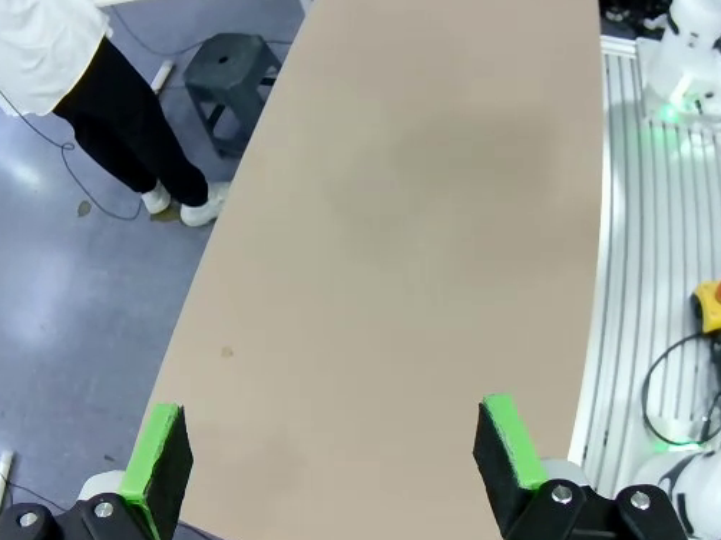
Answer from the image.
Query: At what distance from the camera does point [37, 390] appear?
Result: 180.8 centimeters
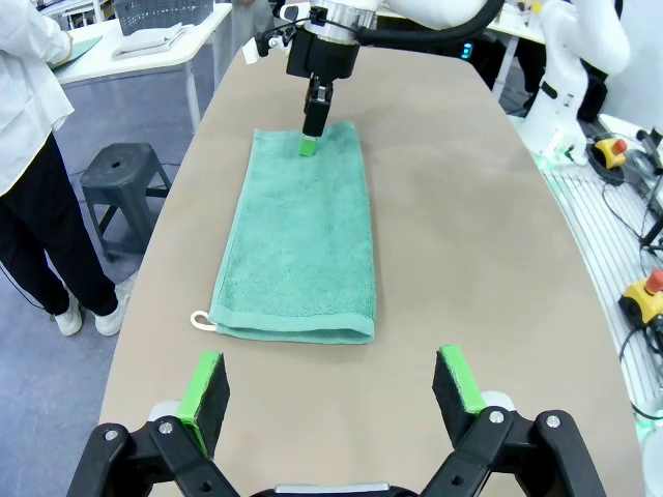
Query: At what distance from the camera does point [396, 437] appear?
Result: 31.6 centimeters
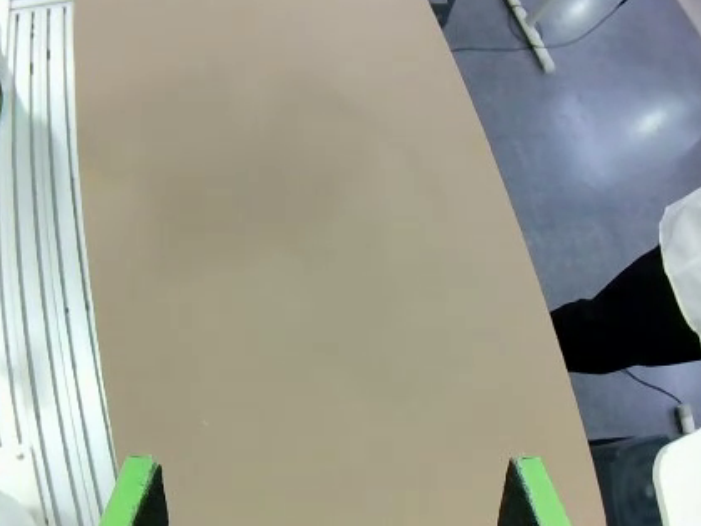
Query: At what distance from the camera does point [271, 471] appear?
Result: 63.2 centimeters
